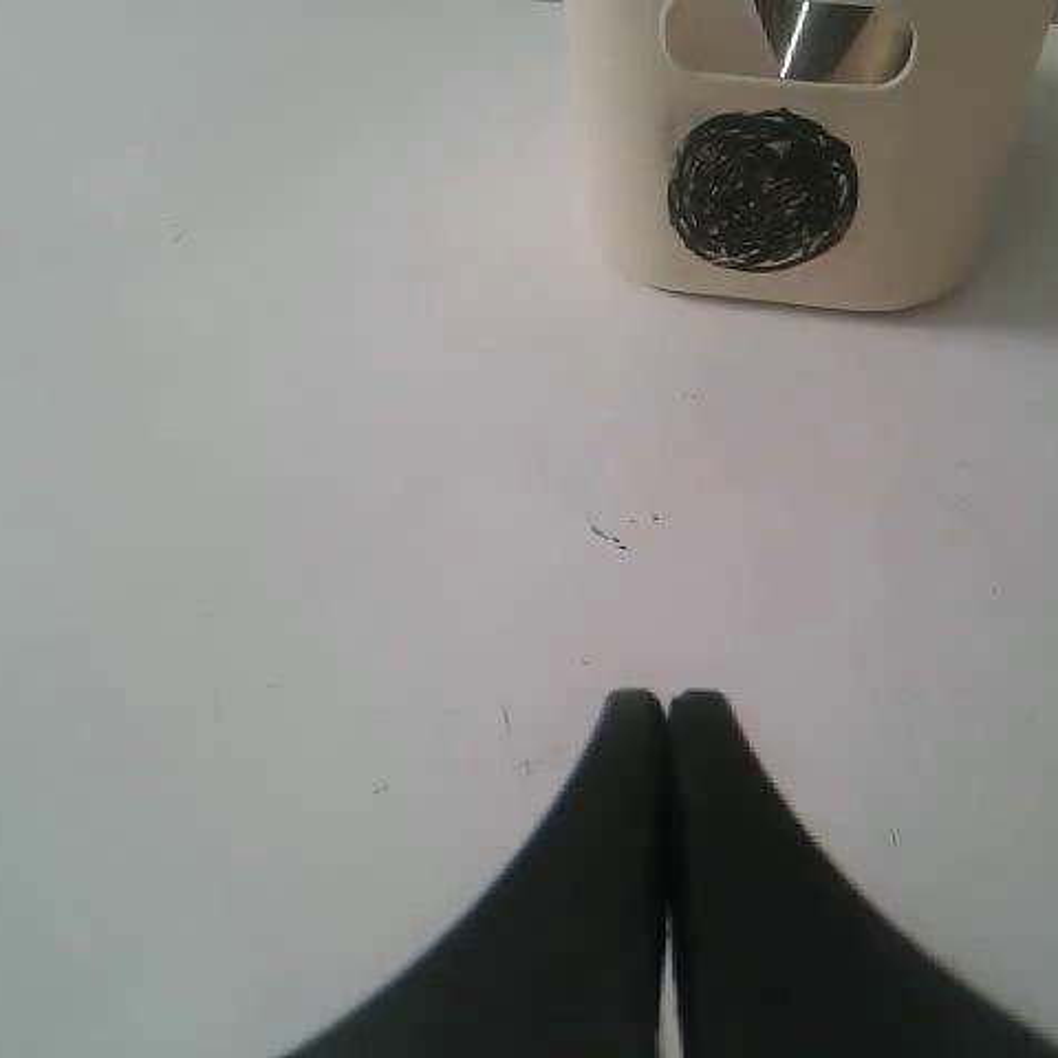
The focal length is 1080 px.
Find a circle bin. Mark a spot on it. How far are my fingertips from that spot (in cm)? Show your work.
Where the fingertips would meet: pixel (665, 769), depth ≈ 12.0 cm
Circle bin: pixel (799, 153), depth ≈ 36.7 cm
Forward = object depth - fingertip depth = 36.7 - 12.0 = 24.7 cm
Right of the fingertips ≈ 4.8 cm
Down from the fingertips ≈ -14.2 cm
Straight-line distance = sqrt(forward^2 + right^2 + down^2) = sqrt(24.7^2 + 4.8^2 + (-14.2)^2) = 28.9 cm
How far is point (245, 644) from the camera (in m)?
0.30
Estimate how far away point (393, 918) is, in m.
0.24
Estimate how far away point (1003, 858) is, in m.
0.25
